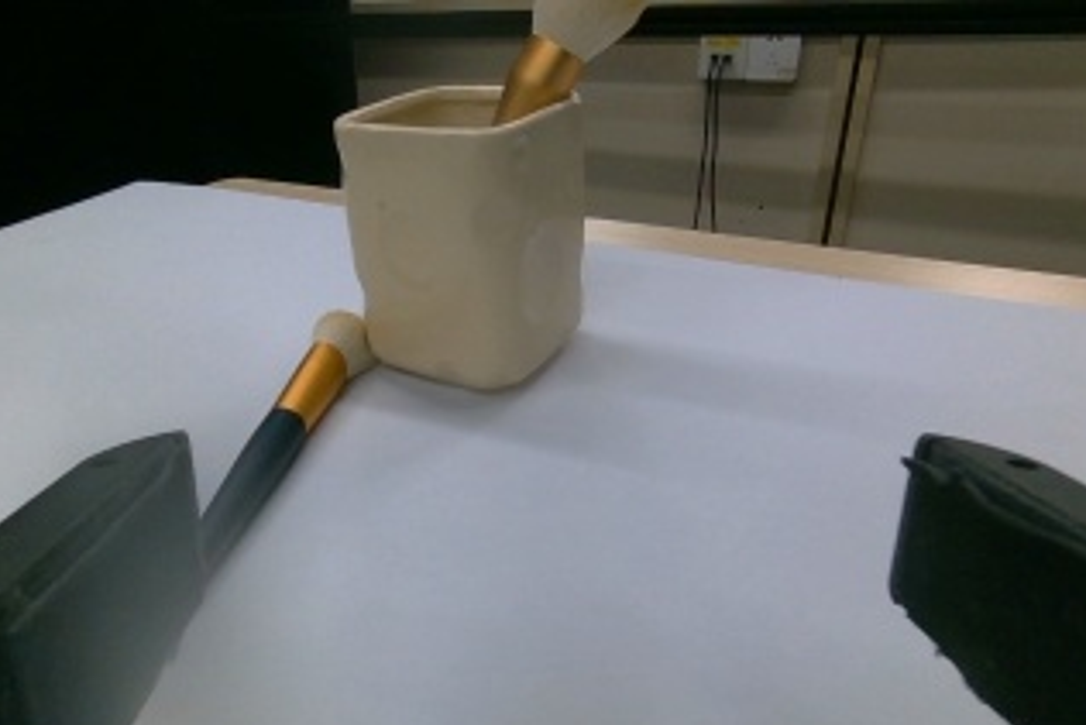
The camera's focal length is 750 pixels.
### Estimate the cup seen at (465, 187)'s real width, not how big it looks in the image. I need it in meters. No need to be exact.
0.10 m

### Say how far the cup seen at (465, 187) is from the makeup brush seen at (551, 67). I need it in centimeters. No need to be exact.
Approximately 6 cm.

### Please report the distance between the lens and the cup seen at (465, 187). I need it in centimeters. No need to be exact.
Maybe 26 cm.

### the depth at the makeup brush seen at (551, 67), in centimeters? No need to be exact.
Roughly 28 cm from the viewpoint.

